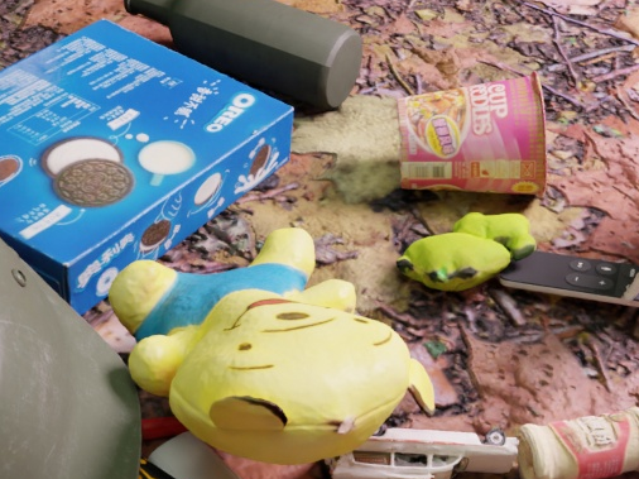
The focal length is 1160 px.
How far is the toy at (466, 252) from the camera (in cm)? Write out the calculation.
Endpoints: (412, 280), (528, 219)
Physical span ~ 9.3 cm
Apparent span = sqrt((528 - 412)**2 + (280 - 219)**2) = 131 px
Distance = focal length * physical span / apparent span = 1160 * 9.3 / 131 = 82.4 cm
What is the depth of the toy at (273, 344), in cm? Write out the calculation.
Endpoints: (133, 381), (386, 326)
Physical span ~ 14.9 cm
Apparent span = sqrt((386 - 133)**2 + (381 - 326)**2) = 259 px
Distance = focal length * physical span / apparent span = 1160 * 14.9 / 259 = 66.7 cm
